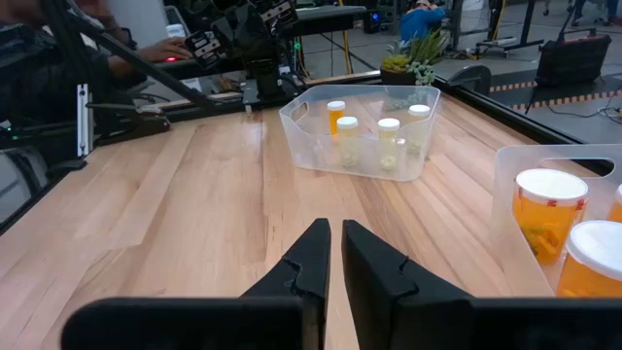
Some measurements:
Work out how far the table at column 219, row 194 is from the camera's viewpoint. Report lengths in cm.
About 42.8 centimetres.
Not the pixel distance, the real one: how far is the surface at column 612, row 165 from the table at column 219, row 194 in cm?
About 48.0 centimetres.
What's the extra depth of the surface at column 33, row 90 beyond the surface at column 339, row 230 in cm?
About 33.8 centimetres.
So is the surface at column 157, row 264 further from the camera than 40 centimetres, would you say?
No.
